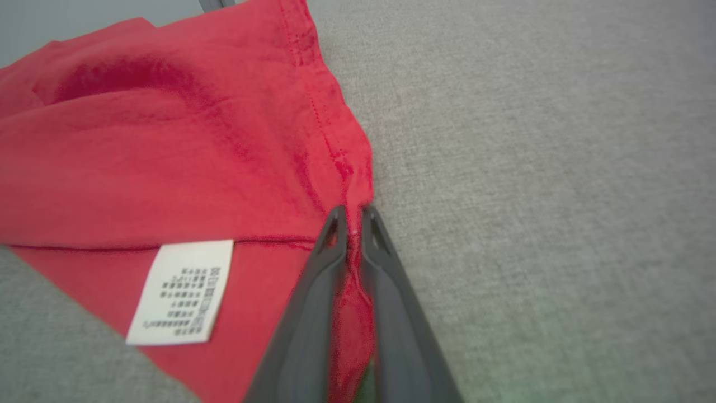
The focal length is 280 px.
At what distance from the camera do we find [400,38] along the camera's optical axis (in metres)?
0.169

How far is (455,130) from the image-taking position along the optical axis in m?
0.116

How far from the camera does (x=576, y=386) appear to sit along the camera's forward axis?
2.58 inches

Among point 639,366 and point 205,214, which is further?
point 205,214

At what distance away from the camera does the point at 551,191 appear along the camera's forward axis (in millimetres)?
94

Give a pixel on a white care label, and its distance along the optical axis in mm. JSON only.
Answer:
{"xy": [179, 291], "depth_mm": 84}

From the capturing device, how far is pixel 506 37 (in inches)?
6.13

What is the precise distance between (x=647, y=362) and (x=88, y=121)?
0.734 feet

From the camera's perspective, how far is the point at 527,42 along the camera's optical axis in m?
0.150

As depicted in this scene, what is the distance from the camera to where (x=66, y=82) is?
12.7 cm

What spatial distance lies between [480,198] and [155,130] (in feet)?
0.460

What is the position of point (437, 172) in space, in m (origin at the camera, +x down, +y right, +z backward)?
(-0.010, 0.031, -0.105)

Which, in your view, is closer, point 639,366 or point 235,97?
point 639,366

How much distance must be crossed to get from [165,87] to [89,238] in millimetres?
75

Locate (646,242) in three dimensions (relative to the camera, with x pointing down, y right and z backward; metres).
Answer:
(0.014, 0.091, -0.081)

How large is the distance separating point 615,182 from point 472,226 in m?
0.055

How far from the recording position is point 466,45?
154 mm

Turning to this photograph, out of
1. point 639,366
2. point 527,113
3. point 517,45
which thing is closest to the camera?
point 639,366
